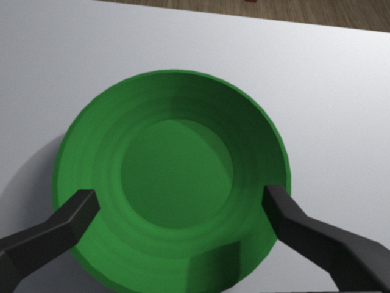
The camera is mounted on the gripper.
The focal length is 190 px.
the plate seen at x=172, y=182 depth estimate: 12.8 centimetres
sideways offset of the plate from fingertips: Left 0.7 centimetres
